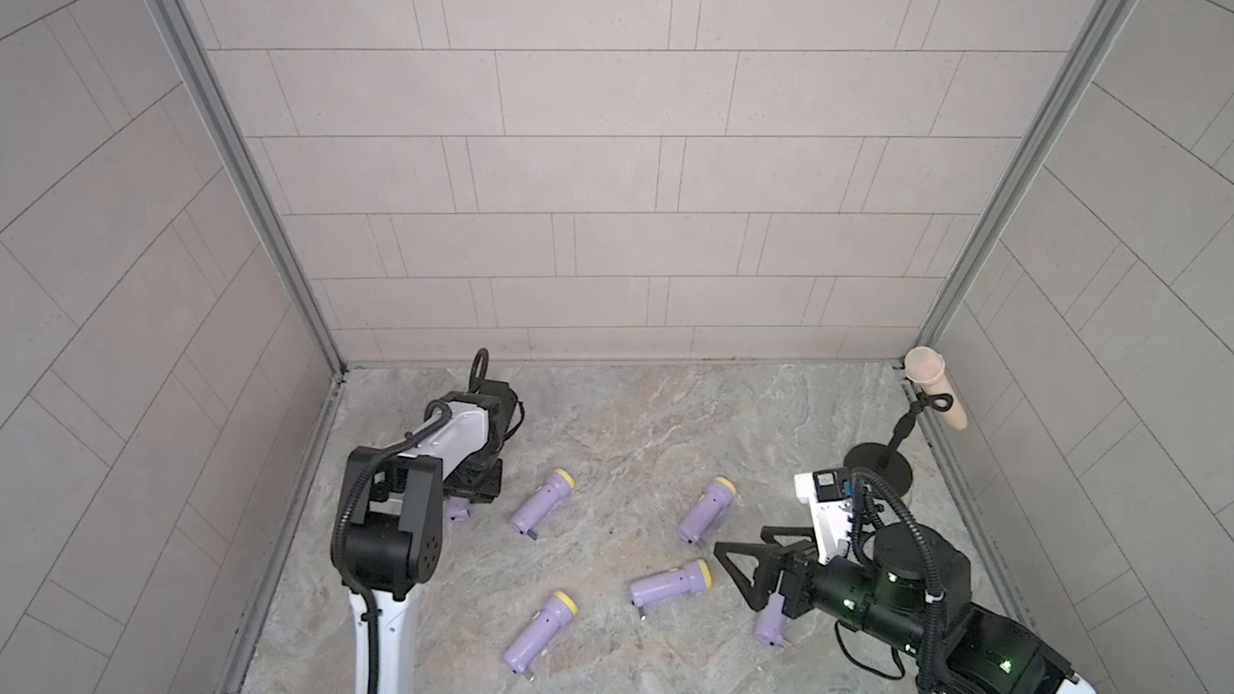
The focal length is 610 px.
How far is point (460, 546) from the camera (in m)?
0.95
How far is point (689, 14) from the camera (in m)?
0.79
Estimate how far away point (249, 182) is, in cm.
92.1
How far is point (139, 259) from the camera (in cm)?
73.8
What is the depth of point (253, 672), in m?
0.83
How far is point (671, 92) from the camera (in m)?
0.86
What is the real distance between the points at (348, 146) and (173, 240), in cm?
27.7
